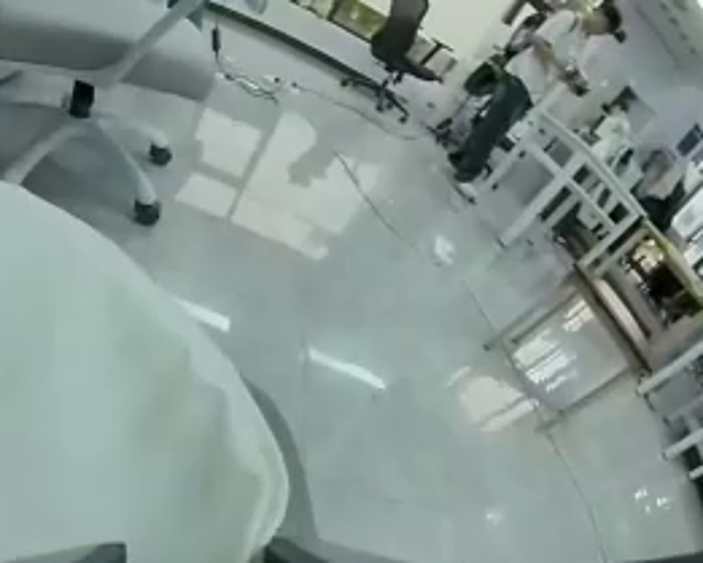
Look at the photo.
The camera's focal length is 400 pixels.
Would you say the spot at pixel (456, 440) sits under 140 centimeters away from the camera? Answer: yes
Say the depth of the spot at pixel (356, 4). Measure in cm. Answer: Close to 413.8 centimeters.
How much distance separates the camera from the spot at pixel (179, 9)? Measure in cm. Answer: 53.7 centimeters or so.
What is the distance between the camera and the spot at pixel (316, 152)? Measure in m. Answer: Maybe 1.880 meters.
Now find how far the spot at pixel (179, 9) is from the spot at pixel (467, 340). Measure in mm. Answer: Estimated: 1256 millimeters.
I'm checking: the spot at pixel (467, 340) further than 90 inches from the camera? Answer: no
